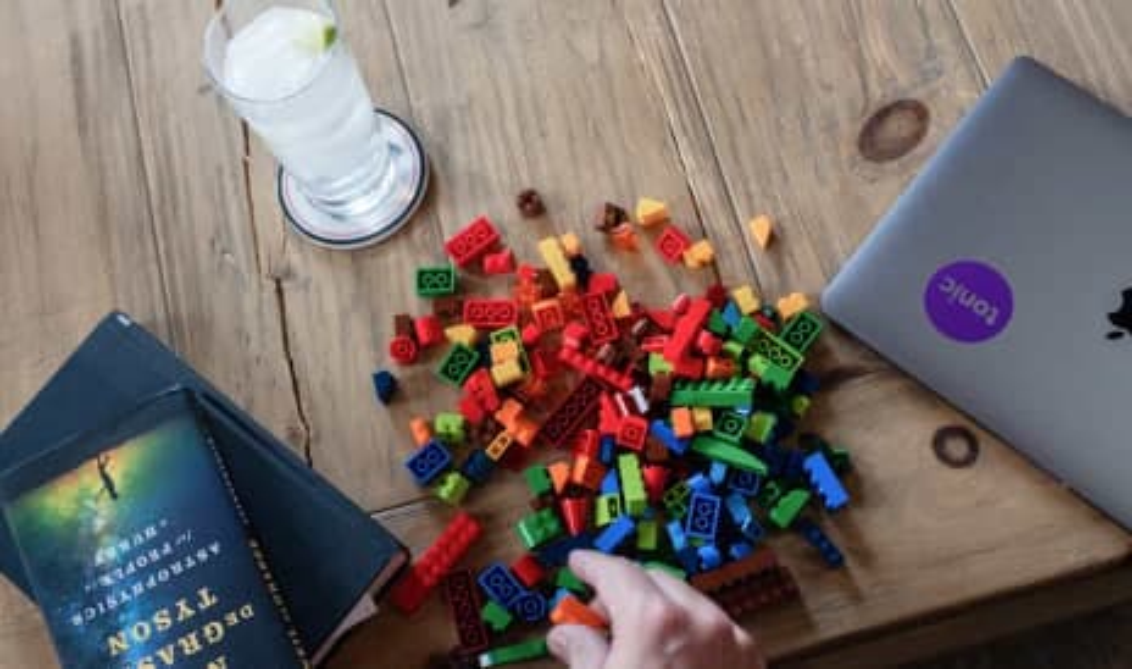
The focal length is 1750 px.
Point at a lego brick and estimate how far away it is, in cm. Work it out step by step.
Location: (467, 611)
Edge pixels: (457, 570), (476, 650)
Span in pixels = √((476 − 457)² + (650 − 570)²) = 82 px
True span ≈ 4.7 cm
Distance from the camera = focal length × true span ÷ span in pixels = 1750 × 4.7 ÷ 82 = 100.3 cm
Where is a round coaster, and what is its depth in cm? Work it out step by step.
Location: (374, 220)
Edge pixels: (298, 233), (428, 159)
Span in pixels = √((428 − 298)² + (233 − 159)²) = 150 px
True span ≈ 9.1 cm
Distance from the camera = focal length × true span ÷ span in pixels = 1750 × 9.1 ÷ 150 = 106.2 cm
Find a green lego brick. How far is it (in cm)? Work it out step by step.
Location: (713, 394)
Edge pixels: (672, 394), (752, 391)
Span in pixels = √((752 − 672)² + (394 − 391)²) = 80 px
True span ≈ 4.6 cm
Distance from the camera = focal length × true span ÷ span in pixels = 1750 × 4.6 ÷ 80 = 100.6 cm
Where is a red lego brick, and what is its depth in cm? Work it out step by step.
Location: (435, 562)
Edge pixels: (396, 606), (474, 518)
Span in pixels = √((474 − 396)² + (606 − 518)²) = 118 px
True span ≈ 6.7 cm
Distance from the camera = focal length × true span ÷ span in pixels = 1750 × 6.7 ÷ 118 = 99.4 cm
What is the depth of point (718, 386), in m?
1.003
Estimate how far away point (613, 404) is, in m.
1.013
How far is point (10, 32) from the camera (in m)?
1.143
